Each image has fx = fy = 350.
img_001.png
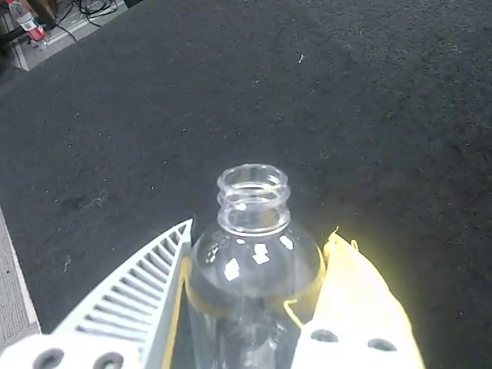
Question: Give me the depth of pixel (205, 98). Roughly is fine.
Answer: Its depth is about 29 cm.

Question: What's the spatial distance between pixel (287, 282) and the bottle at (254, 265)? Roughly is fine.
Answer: Approximately 1 cm.

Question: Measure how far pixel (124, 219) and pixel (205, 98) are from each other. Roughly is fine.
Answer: roughly 12 cm

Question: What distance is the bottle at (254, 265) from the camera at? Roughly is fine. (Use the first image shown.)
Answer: I'd estimate 11 cm.

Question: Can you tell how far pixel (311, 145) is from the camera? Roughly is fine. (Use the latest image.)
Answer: Roughly 25 cm.

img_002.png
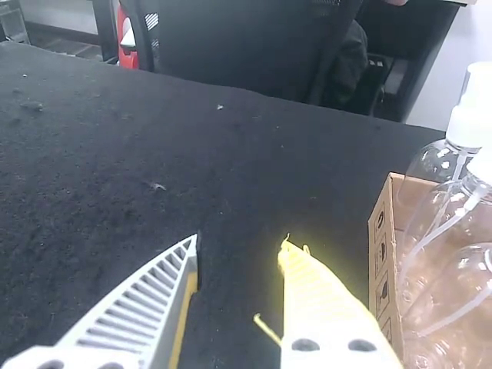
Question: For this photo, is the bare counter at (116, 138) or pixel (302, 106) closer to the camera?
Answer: The bare counter at (116, 138) is nearer the lens.

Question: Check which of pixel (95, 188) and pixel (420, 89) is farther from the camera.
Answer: That's pixel (420, 89).

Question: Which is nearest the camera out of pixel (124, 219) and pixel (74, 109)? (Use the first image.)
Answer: Pixel (124, 219) is closer.

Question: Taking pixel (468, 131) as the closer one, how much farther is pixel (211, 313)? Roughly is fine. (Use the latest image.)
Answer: I'd say 4 cm.

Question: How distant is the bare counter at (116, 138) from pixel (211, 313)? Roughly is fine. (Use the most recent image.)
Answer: 21 cm or so.

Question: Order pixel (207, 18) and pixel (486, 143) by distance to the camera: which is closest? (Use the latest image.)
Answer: Pixel (486, 143) is nearer the lens.

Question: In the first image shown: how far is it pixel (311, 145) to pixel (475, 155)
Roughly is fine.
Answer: Best guess: 10 cm.

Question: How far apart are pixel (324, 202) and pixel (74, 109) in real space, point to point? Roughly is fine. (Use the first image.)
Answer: approx 23 cm

